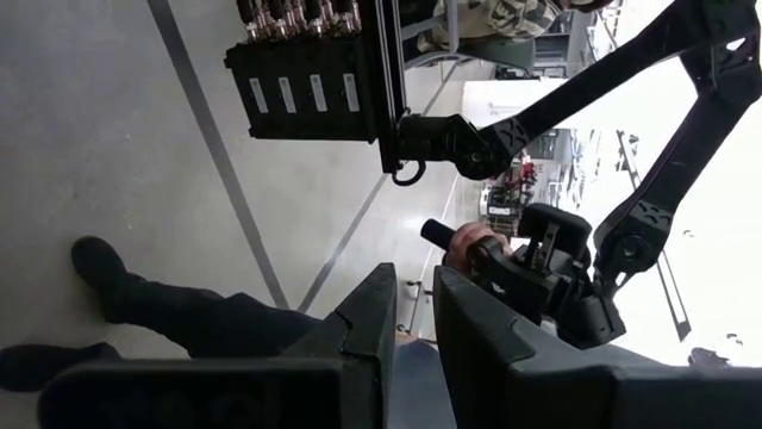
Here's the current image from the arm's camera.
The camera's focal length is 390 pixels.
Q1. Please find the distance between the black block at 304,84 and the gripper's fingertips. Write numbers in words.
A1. Forty-one centimetres.

